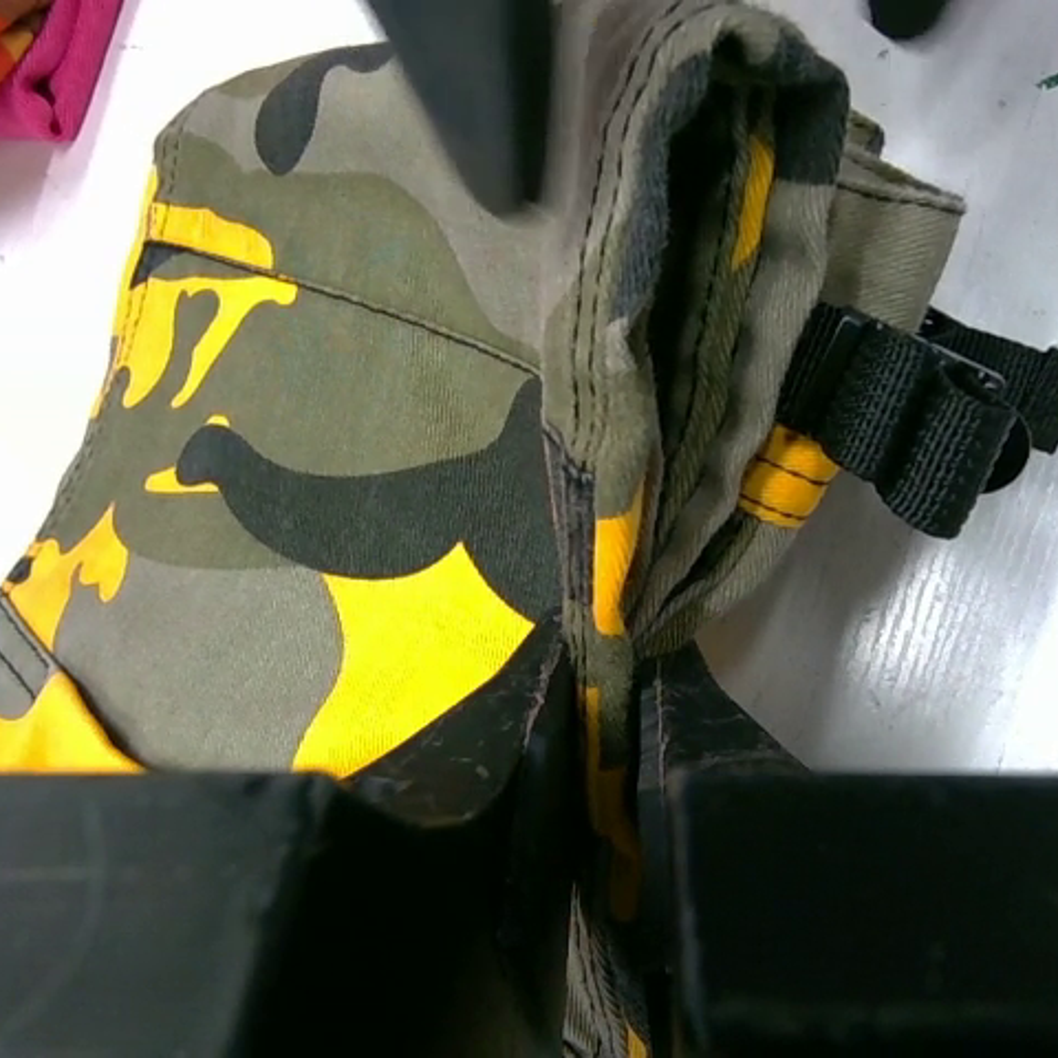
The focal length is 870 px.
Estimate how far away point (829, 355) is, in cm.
11.1
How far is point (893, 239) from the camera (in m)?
0.12
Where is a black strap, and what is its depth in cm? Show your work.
Position in the image: (915, 417)
Opposite edges: (902, 517), (941, 347)
Apparent span = √((941 - 902)² + (517 - 347)²) = 174 px
Actual span ≈ 2.2 cm
Depth = focal length · actual span / apparent span = 870 · 2.2 / 174 = 11.0 cm
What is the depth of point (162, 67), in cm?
26.9
